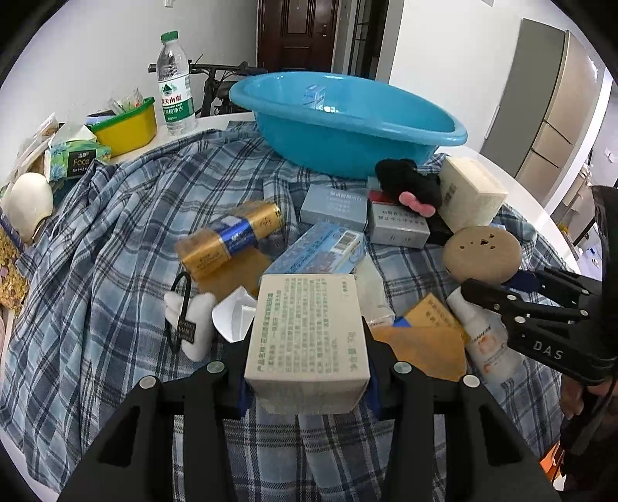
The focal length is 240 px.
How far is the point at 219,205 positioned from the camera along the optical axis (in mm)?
248

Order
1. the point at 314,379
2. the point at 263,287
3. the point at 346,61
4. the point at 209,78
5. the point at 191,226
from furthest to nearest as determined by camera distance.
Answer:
the point at 346,61
the point at 209,78
the point at 191,226
the point at 263,287
the point at 314,379

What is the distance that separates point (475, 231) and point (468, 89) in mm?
1764

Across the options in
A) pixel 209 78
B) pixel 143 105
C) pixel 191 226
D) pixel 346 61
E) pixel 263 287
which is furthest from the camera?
pixel 346 61

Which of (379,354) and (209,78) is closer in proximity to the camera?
(379,354)

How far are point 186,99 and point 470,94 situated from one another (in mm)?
1816

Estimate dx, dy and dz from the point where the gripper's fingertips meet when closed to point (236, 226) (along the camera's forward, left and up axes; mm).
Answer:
(41, 54, 61)

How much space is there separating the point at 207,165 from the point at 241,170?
0.05 m

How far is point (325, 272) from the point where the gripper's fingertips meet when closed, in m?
0.04

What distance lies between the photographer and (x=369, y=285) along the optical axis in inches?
6.50

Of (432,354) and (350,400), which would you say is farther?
(432,354)

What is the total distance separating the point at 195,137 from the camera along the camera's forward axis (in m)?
0.29

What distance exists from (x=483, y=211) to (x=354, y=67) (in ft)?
9.58

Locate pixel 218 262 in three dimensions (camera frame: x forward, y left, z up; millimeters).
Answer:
(166, 67, -1)

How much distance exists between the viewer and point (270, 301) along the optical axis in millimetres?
93

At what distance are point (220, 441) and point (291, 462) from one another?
0.10 metres

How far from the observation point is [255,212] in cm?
18.2

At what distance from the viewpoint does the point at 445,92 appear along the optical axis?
44.20 inches

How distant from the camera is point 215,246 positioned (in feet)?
0.53

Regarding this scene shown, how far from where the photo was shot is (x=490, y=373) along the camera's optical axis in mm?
133

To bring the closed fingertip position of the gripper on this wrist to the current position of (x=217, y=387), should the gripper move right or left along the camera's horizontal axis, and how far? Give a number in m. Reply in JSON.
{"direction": "left", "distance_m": 0.030}

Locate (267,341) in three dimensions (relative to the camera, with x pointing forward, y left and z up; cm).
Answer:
(7.9, 1.5, -2.8)

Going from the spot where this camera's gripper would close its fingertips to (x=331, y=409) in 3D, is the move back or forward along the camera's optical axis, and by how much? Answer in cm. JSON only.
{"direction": "back", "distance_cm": 4.5}

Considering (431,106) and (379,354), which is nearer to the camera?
(379,354)

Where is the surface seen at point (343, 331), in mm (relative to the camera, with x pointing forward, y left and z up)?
(82, -12, -26)

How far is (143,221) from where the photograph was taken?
0.711 ft

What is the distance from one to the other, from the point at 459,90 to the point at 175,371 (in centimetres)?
196.4
